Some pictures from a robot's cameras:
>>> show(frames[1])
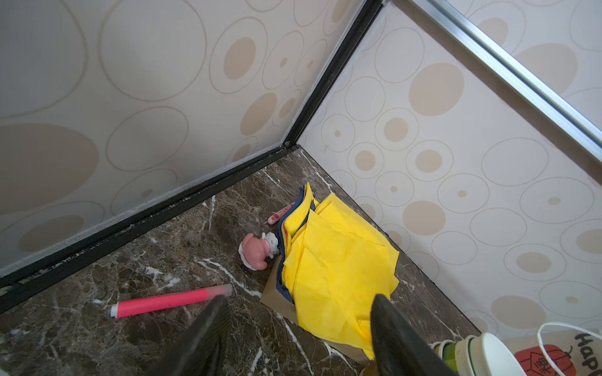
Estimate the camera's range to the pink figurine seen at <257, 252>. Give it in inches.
13.3
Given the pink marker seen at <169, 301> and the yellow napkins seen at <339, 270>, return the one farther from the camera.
yellow napkins
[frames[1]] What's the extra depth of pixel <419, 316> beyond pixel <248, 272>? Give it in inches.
6.1
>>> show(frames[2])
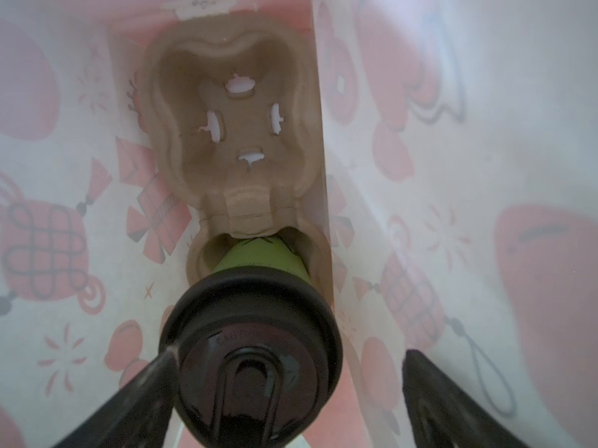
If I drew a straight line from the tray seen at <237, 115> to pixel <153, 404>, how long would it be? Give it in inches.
6.1
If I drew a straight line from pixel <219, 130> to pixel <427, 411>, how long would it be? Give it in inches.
7.0
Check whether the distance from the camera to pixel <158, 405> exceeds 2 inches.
Yep
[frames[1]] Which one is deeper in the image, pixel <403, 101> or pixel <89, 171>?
pixel <403, 101>
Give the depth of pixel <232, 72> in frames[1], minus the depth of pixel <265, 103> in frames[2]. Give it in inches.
5.2
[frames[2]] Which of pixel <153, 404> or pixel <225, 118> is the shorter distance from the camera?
pixel <153, 404>
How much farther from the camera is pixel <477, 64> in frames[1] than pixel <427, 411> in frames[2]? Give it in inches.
13.7
